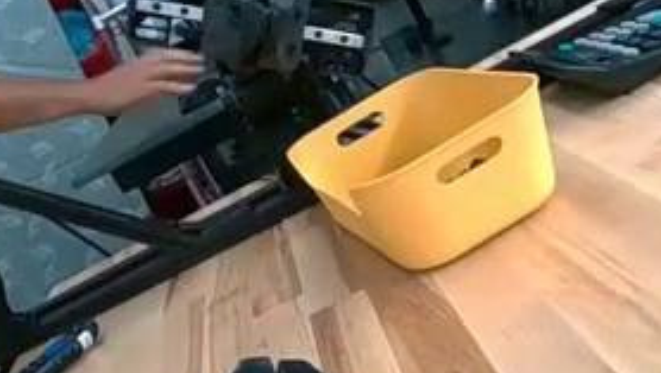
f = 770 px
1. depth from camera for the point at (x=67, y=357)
66.2 cm.
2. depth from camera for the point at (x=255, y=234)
76.4 cm.
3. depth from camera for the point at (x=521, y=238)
51.4 cm.
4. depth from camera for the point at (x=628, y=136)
58.4 cm.
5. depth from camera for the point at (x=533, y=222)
52.8 cm.
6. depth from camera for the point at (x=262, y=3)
55.6 cm.
